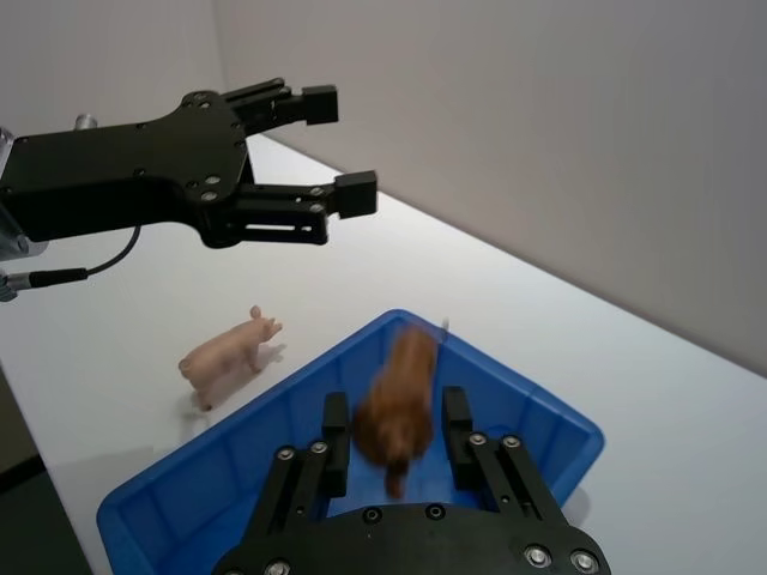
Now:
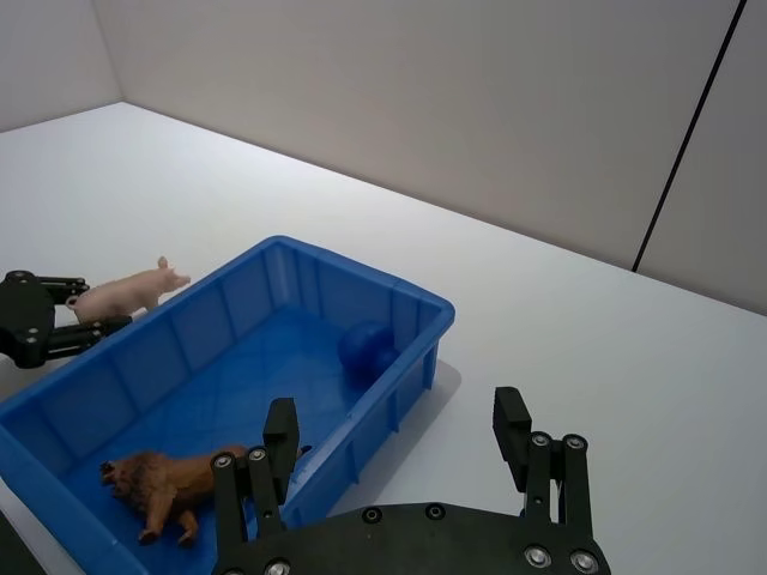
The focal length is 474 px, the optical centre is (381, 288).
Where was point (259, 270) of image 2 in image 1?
[377, 348]
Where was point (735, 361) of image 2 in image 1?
out of view
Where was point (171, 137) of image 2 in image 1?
[277, 164]
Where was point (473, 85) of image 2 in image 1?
[620, 160]
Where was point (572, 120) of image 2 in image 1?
[738, 215]
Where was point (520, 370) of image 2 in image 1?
[659, 505]
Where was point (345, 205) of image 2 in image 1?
[453, 264]
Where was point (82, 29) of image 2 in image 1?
[206, 50]
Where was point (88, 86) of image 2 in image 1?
hidden
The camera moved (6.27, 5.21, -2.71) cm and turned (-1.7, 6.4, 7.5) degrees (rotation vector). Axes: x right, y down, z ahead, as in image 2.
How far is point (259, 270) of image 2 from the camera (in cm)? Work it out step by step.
Same point in image 1: (377, 348)
Lens distortion: small
With the camera's turn undone = (377, 348) rotated by (1.7, -6.4, -7.5) degrees = (331, 338)
Parallax in x = 331 - 259 = 72 px
Pixels from centre = 331 - 381 = -50 px
Depth = (focal length * move right - pixels from centre * move ahead) / parallax = (474 * 6.27 - (-50) * (-2.71)) / 72 = (2971.98 - 135.5) / 72 = 2836.48 / 72 = 39.4 cm
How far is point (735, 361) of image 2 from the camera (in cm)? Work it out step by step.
Same point in image 1: out of view, so can't triangulate
Depth by eye ~ 38.5 cm
